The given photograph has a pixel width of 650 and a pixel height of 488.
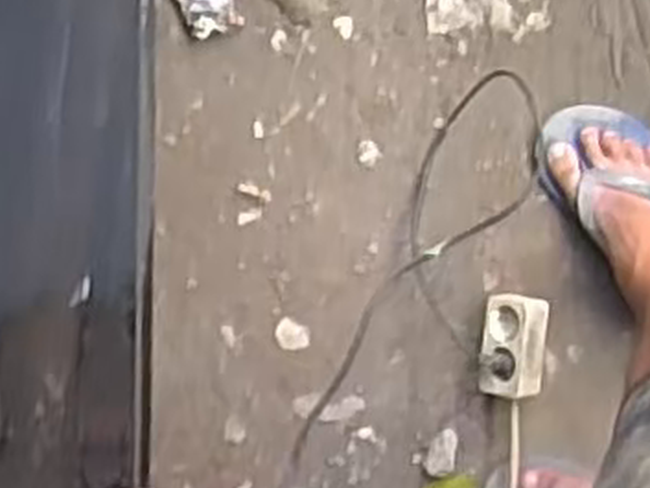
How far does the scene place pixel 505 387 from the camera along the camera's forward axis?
47.26 inches

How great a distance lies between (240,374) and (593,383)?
388 mm

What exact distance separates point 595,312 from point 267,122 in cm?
40.4

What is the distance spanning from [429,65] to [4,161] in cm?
65.9

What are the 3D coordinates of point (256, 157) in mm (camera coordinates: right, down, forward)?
(-69, -93, 1297)

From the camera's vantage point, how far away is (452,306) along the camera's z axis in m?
1.271

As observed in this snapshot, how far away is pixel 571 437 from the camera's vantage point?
1.259m

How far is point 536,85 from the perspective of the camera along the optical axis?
1.211m

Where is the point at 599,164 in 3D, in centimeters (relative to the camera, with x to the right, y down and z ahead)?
(28.3, -8.2, 118.7)

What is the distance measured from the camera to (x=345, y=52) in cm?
125.5

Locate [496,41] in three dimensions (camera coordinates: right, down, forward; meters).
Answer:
(0.179, -0.213, 1.217)

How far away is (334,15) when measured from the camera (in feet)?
4.111

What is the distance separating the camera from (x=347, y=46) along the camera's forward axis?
4.118 ft

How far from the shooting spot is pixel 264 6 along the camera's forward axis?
126.3cm

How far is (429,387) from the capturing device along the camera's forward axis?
129.0 centimetres
